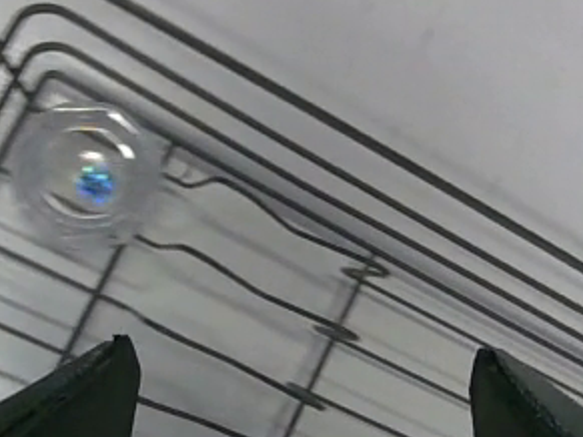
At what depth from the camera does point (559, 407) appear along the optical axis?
0.107 meters

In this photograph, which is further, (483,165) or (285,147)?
(483,165)

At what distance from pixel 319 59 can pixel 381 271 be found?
0.369 feet

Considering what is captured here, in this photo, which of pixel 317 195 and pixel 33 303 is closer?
pixel 33 303

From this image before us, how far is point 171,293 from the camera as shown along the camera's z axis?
0.378 meters

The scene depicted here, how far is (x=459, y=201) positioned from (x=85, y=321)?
7.35 inches

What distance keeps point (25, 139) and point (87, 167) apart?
0.023 metres

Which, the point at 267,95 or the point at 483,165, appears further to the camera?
the point at 483,165

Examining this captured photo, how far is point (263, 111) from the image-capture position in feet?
1.279

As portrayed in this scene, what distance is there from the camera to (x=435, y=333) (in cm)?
41.6

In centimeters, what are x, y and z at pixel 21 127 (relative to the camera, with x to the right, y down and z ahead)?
(-12.0, -4.0, 35.8)

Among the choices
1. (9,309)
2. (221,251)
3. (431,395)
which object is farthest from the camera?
(431,395)

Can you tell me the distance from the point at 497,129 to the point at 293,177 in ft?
0.391

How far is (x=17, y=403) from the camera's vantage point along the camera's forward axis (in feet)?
0.362

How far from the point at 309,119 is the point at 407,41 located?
68mm

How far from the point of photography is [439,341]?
0.416 meters

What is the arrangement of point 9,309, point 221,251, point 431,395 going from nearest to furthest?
point 9,309 → point 221,251 → point 431,395

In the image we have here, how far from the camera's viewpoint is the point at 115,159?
0.279 m

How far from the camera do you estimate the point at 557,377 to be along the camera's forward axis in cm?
44.0

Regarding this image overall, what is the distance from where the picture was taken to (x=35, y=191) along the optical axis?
10.70 inches

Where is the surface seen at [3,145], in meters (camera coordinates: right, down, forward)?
(-0.128, -0.032, 0.357)

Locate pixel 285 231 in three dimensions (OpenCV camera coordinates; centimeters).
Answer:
(-0.3, 0.7, 39.4)

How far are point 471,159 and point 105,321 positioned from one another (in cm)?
20.8
